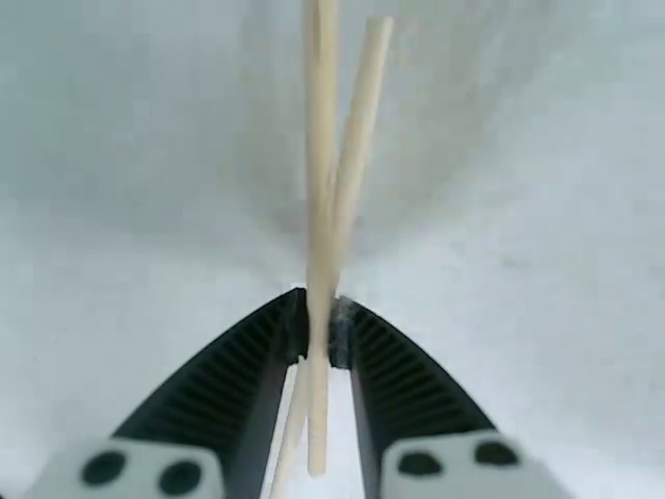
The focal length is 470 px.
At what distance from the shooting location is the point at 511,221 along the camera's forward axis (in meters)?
0.13

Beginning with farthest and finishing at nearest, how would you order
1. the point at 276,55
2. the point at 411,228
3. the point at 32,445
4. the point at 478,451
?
1. the point at 32,445
2. the point at 411,228
3. the point at 276,55
4. the point at 478,451

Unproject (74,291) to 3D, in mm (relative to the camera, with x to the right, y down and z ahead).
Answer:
(-78, 15, 146)

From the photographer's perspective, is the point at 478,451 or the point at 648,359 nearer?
the point at 478,451

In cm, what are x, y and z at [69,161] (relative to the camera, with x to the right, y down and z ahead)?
(-6.8, -2.1, 12.4)

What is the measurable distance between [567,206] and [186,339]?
0.12m

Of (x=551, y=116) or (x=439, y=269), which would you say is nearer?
(x=551, y=116)

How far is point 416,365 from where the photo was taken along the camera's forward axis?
0.10 m

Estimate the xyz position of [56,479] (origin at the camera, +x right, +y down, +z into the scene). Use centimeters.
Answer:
(-4.1, 3.6, 7.2)

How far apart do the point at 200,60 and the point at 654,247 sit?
128 mm

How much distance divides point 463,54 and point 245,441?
9.6cm

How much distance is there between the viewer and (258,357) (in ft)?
0.35

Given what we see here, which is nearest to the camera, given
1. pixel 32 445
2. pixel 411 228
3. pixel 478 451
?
pixel 478 451

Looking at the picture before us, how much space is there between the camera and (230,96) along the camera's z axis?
0.373 ft

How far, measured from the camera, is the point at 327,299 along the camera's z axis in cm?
13.6

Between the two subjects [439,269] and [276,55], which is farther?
[439,269]

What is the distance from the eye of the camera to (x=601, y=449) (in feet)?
0.56

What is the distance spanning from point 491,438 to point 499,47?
8.4 centimetres

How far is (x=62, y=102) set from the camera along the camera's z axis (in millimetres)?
116

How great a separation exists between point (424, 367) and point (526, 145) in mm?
61

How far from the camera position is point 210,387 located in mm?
97

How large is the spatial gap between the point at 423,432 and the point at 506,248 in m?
0.07

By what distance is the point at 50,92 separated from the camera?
4.53 inches
